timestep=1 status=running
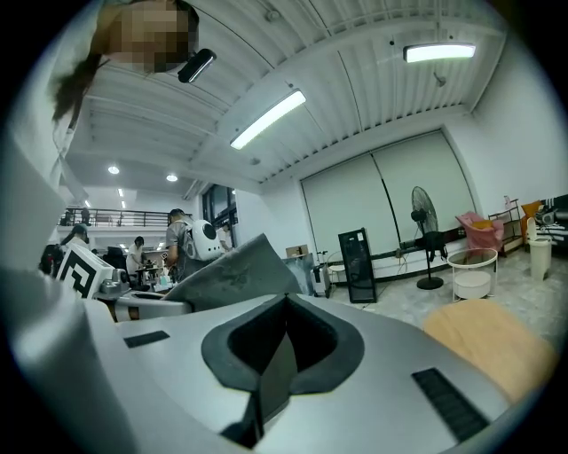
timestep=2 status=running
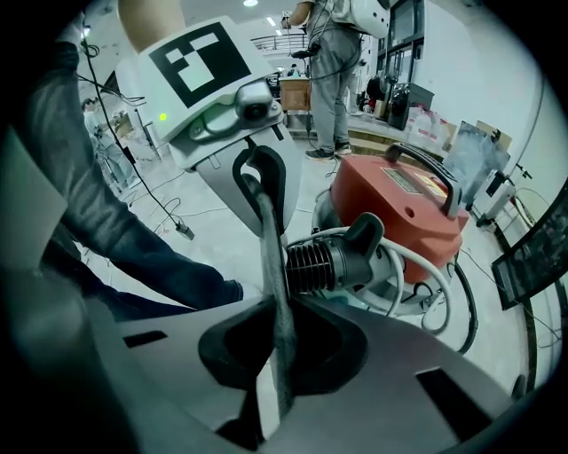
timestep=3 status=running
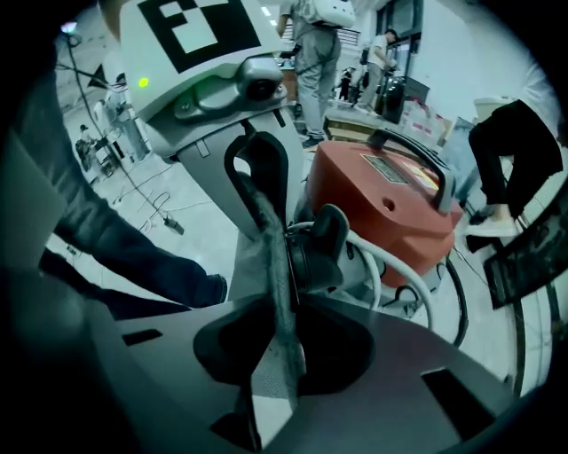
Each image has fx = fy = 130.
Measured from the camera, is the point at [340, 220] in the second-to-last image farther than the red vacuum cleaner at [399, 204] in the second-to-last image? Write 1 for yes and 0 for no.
1
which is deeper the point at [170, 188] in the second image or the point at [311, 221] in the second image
The point at [170, 188] in the second image
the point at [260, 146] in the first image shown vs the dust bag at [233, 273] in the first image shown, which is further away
The point at [260, 146] in the first image shown
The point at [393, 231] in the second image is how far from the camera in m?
0.11 metres
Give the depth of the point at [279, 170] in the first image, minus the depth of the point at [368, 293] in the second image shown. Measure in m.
3.17 metres
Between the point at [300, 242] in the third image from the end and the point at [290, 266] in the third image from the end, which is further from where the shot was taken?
The point at [300, 242] in the third image from the end
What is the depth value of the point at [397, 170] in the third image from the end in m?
2.11 metres
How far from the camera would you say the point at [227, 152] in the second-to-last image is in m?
0.10 metres
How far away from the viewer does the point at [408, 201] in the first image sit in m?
2.04 metres
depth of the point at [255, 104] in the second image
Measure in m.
0.08 metres
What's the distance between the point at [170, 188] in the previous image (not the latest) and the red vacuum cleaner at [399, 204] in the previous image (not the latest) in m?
1.59 metres
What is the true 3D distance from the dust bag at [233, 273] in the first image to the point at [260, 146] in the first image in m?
2.74 metres
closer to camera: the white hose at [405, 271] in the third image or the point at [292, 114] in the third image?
The white hose at [405, 271] in the third image
